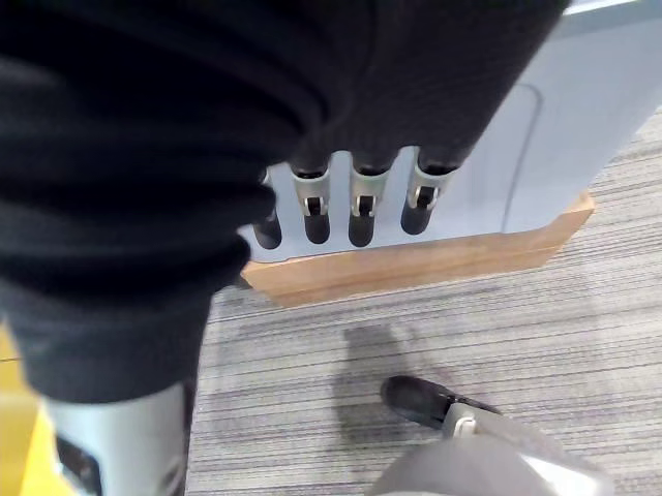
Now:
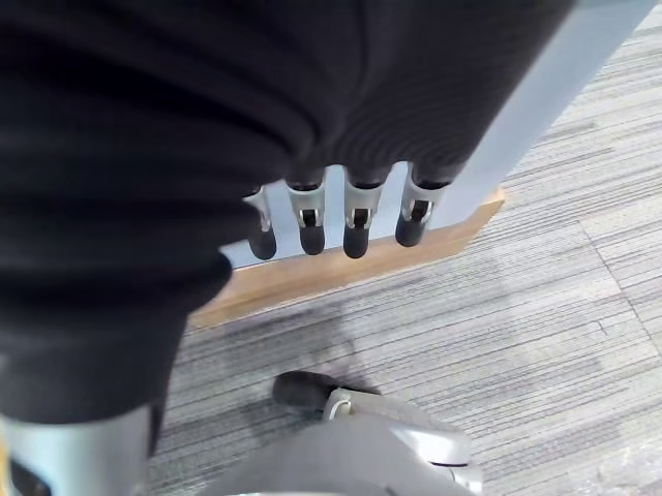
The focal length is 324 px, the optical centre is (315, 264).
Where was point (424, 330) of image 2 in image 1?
[494, 340]
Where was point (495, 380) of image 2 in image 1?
[571, 404]
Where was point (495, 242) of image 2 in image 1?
[587, 258]
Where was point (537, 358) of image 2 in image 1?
[624, 387]
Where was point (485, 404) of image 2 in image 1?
[556, 426]
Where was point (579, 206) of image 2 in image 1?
out of view
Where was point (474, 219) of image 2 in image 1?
[557, 228]
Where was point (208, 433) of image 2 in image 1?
[275, 400]
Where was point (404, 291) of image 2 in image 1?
[477, 299]
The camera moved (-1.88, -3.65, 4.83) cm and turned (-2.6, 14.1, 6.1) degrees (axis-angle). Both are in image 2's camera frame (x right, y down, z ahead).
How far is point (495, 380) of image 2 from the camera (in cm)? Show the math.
Same point in image 1: (571, 404)
Lens distortion: small
Corrected for the turn = (571, 404) rotated by (2.6, -14.1, -6.1) degrees = (468, 349)
Shift in y = 349 - 380 = -31 px
Pixels from centre = 349 - 264 = 85 px
Depth = (focal length × move down - pixels from centre × move ahead) / shift = (324 × (-3.65) - 85 × 4.83) / (-31) = (-1182.6 - 410.55) / (-31) = -1593.15 / (-31) = 51.4 cm
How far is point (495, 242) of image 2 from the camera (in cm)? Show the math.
Same point in image 1: (587, 258)
Lens distortion: small
Corrected for the turn = (587, 258) rotated by (2.6, -14.1, -6.1) degrees = (471, 224)
Shift in x = 471 - 495 = -24 px
Pixels from centre = 471 - 315 = 156 px
Depth = (focal length × move right - pixels from centre × move ahead) / shift = (324 × (-1.88) - 156 × 4.83) / (-24) = (-609.12 - 753.48) / (-24) = -1362.6 / (-24) = 56.8 cm
